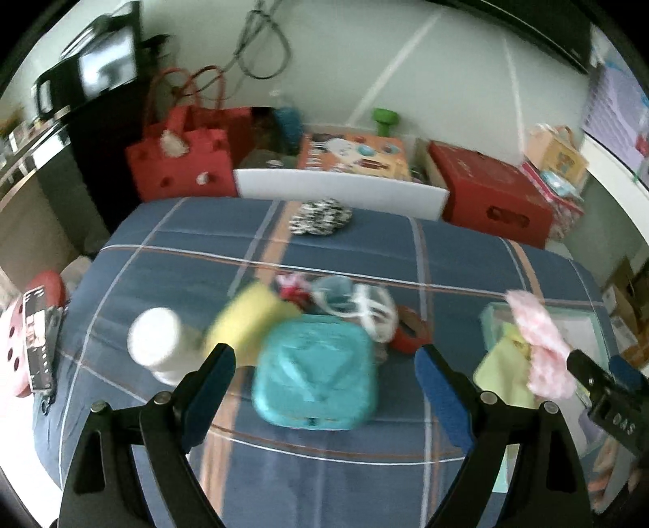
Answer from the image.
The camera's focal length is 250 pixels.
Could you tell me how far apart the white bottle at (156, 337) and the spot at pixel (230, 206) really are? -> My estimate is 31.0 centimetres.
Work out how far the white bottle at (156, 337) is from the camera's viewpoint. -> Estimated at 15.4 centimetres.
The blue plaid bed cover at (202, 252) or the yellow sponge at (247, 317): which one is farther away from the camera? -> The more distant is the blue plaid bed cover.
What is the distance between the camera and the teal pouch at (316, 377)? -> Estimated at 15.7 centimetres.
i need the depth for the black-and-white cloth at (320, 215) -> Maybe 34.9 centimetres.
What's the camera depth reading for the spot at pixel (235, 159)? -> Maybe 43.0 centimetres.
